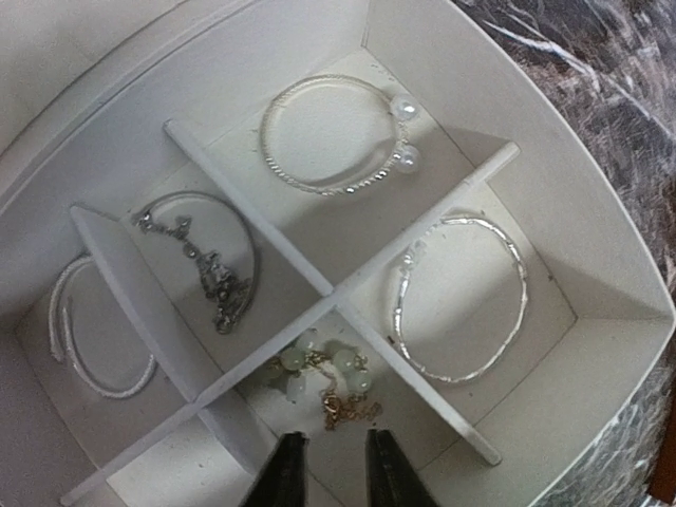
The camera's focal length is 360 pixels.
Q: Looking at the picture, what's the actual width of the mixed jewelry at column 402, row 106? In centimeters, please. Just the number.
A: 5.9
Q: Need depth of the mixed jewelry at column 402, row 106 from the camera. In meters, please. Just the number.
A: 0.133
